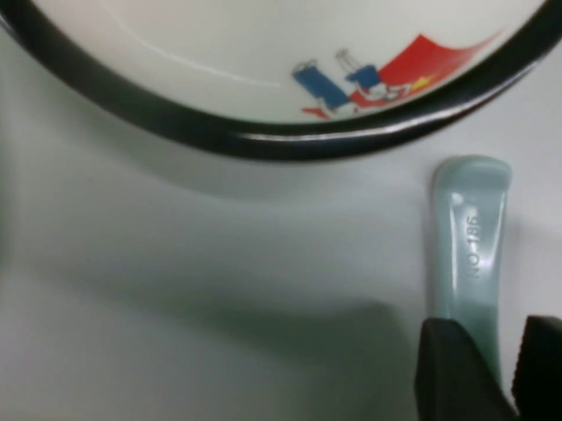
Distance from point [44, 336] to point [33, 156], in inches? Approximately 1.8 in.
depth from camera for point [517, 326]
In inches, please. 5.3 in from the camera.
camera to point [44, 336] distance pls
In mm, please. It's about 136 mm away.
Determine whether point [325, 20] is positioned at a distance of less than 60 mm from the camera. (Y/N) N
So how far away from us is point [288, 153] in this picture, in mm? It's about 89 mm away.
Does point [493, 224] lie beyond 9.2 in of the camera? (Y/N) N
